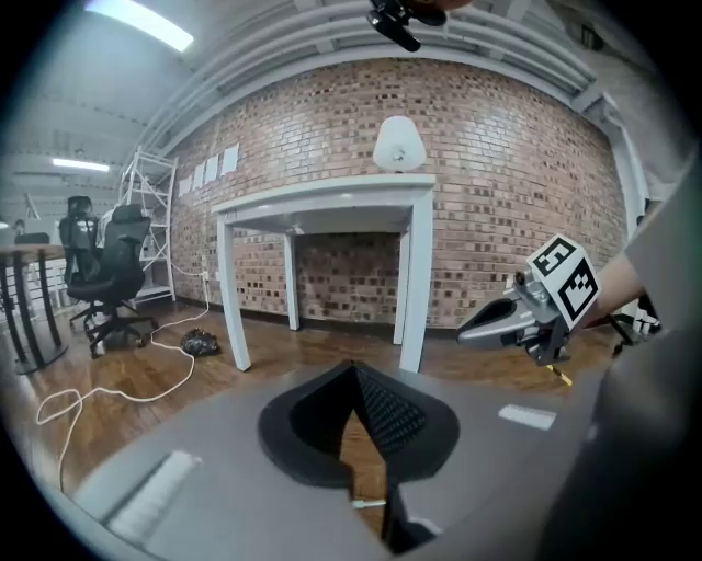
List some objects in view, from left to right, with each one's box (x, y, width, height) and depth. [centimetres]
white paper sheet: [220, 144, 19, 31]; 114.0 cm
white table lamp: [373, 116, 54, 56]; 53.4 cm

